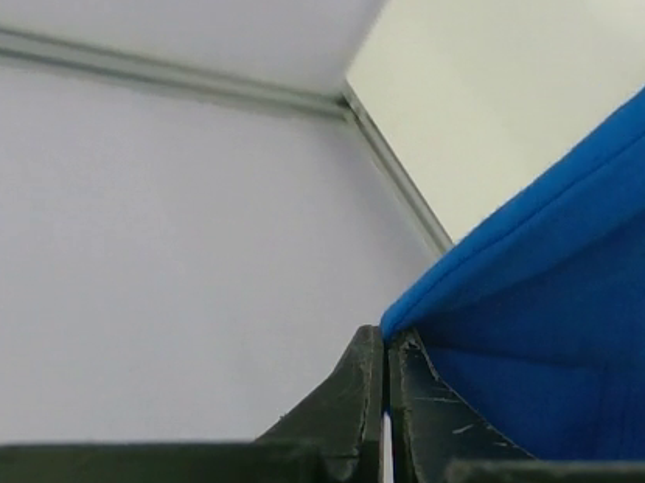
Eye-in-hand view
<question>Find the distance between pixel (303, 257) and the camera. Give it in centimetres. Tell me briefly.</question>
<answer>Maybe 64.6 centimetres.</answer>
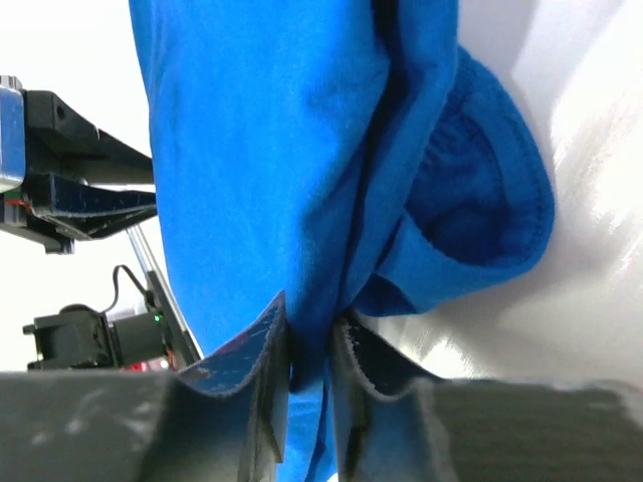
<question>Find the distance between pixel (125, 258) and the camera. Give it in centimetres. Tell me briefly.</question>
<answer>Maybe 75.3 centimetres.</answer>
